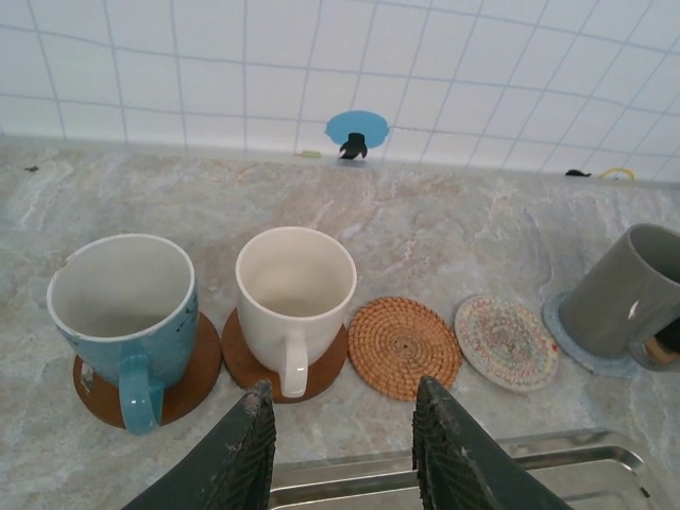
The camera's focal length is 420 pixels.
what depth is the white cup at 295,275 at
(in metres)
0.332 metres

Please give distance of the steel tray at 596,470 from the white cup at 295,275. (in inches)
11.6 inches

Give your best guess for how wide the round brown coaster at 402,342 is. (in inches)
4.1 inches

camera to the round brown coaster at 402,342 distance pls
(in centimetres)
38.7 centimetres

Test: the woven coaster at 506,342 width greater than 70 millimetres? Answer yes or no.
yes

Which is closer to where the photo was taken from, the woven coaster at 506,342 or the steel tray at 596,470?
the steel tray

